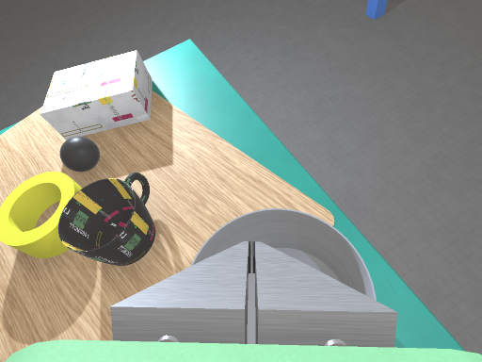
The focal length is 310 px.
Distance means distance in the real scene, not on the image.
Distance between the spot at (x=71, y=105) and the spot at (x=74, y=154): 3.8 inches
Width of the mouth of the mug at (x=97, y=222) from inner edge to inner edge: 3.7 inches
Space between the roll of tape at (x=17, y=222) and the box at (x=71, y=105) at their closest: 4.5 inches
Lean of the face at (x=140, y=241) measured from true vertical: 8°
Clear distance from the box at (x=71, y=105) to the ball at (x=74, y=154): 1.8 inches
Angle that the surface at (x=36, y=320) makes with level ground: 0°
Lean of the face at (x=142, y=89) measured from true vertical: 0°
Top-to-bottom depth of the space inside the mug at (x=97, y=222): 2.9 inches
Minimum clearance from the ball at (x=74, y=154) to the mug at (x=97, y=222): 3.8 inches
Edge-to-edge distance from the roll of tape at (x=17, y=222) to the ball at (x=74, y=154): 0.7 inches
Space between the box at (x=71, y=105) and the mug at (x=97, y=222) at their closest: 6.3 inches
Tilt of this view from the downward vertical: 35°
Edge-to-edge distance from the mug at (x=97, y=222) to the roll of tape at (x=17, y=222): 0.9 inches
